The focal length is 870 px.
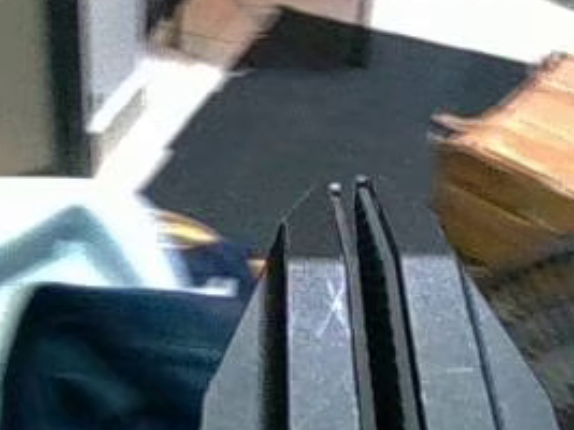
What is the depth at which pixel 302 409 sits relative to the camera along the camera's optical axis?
74mm

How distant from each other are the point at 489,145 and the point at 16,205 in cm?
90.3

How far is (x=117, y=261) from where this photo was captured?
1.116 ft

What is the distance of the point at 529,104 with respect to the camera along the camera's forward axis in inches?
48.58

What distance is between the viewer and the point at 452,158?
117.6 centimetres

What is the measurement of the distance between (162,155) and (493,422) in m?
1.31

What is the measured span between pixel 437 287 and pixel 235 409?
0.077 feet

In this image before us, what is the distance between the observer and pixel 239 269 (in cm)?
37.3

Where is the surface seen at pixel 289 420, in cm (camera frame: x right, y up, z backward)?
(0.0, -1.6, -7.4)

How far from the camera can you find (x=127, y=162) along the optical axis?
1.35m

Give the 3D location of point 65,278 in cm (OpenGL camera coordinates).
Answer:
(-8.5, -2.4, -33.9)

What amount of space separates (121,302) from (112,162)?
3.553ft

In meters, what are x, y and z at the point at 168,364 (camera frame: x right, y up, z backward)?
(-0.039, -0.048, -0.292)

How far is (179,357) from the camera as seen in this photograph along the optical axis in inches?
11.49

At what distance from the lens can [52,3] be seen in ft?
3.65

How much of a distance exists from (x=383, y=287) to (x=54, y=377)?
9.45 inches

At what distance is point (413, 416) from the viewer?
7.6 cm
